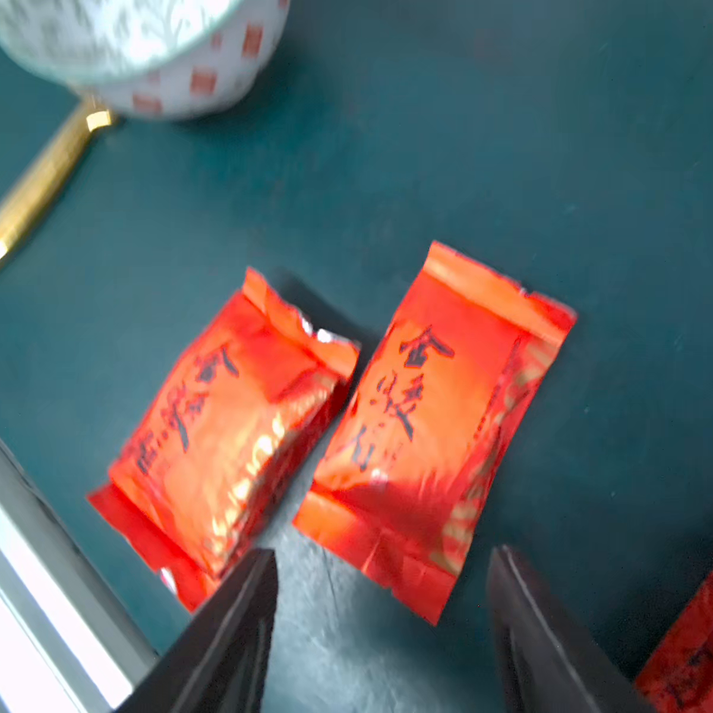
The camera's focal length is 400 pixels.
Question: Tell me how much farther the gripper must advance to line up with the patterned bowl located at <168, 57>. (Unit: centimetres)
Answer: The forward offset of the patterned bowl located at <168, 57> from the gripper's fingertips along the gripper's pointing direction is 9.5 cm.

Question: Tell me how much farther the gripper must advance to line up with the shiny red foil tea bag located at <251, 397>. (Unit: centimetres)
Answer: The forward offset of the shiny red foil tea bag located at <251, 397> from the gripper's fingertips along the gripper's pointing direction is 5.0 cm.

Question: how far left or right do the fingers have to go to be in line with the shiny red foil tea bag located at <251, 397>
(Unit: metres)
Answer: Seen from the wrist camera, the shiny red foil tea bag located at <251, 397> is offset from the fingertips by 0.040 m left.

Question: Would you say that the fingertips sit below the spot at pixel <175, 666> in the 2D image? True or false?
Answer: False.

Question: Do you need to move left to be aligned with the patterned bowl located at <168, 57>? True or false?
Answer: True.

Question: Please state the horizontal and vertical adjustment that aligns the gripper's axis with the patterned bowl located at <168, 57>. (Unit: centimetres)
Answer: The in-plane displacement from the gripper axis to the patterned bowl located at <168, 57> amounts to 6.8 cm left and 10.9 cm up.

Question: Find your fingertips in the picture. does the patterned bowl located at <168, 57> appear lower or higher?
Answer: The patterned bowl located at <168, 57> is higher in the picture.

